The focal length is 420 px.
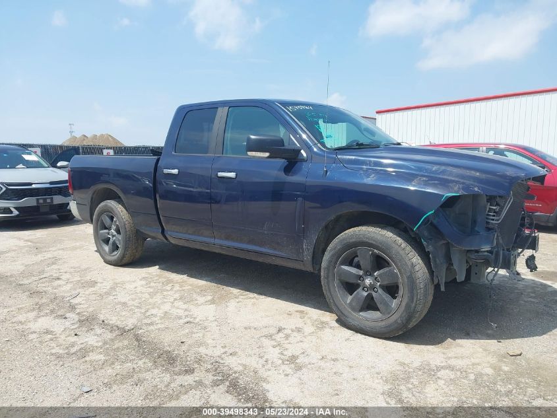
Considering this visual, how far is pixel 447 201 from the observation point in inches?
119

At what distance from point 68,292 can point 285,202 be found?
8.50 ft

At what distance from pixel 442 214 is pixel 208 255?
3623 mm

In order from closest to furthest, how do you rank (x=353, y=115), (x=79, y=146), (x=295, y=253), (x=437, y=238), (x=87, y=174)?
(x=437, y=238) → (x=295, y=253) → (x=353, y=115) → (x=87, y=174) → (x=79, y=146)

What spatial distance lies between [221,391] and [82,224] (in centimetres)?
743

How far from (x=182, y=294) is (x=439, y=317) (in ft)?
8.15

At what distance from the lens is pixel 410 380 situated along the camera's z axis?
8.76 ft

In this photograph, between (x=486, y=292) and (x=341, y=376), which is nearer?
(x=341, y=376)

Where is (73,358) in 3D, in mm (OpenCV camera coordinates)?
(-1471, 1076, 3026)

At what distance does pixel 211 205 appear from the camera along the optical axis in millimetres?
4203

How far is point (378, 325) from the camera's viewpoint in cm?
320

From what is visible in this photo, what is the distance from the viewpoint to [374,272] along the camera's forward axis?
10.6 ft

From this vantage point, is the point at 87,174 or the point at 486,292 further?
the point at 87,174

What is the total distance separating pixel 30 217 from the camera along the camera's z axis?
8387mm

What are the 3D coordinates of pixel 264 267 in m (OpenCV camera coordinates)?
(-0.17, 0.73, 5.21)

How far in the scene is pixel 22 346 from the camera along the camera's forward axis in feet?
10.6

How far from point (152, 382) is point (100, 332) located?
1014 mm

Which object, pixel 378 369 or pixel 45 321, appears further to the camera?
pixel 45 321

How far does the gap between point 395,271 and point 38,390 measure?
8.22 feet

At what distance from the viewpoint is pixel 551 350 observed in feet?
9.99

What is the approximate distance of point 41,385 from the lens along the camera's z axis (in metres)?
2.68

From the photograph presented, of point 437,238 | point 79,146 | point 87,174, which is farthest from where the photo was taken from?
point 79,146

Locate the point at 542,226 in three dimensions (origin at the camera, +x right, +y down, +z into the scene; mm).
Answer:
(4927, 320, 7883)
